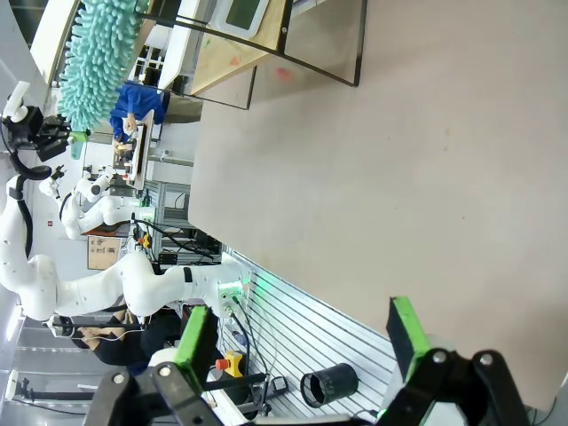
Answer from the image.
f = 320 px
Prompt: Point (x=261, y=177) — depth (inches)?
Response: Close to 28.9 in.

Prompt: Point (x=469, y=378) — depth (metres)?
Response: 0.086 m from the camera.

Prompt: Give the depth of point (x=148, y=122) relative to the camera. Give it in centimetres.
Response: Estimated at 212.9 cm.

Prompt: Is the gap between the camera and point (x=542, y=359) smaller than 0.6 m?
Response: yes

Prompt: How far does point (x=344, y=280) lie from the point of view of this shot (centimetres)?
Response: 49.8 cm from the camera.

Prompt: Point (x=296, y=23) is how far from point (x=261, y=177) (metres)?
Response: They're about 0.382 m apart.

